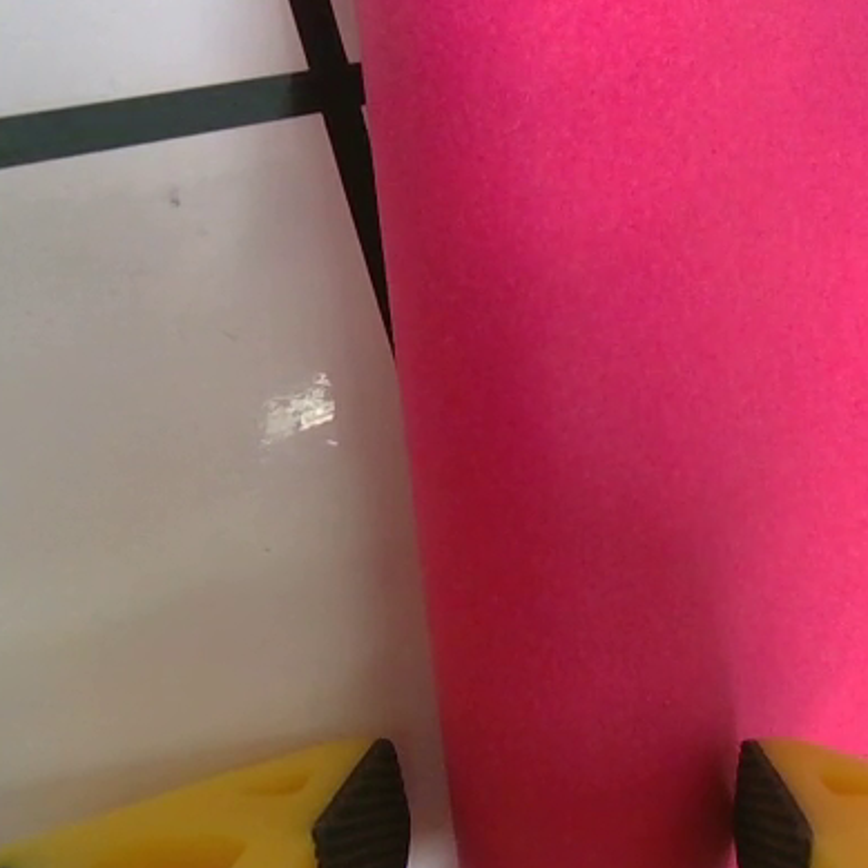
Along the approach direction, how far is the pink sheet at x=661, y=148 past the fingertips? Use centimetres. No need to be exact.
About 2 centimetres
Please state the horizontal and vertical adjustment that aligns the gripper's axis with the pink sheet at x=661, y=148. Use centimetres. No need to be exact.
Right: 1 centimetre / up: 6 centimetres
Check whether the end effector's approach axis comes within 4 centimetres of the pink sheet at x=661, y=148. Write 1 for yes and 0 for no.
0
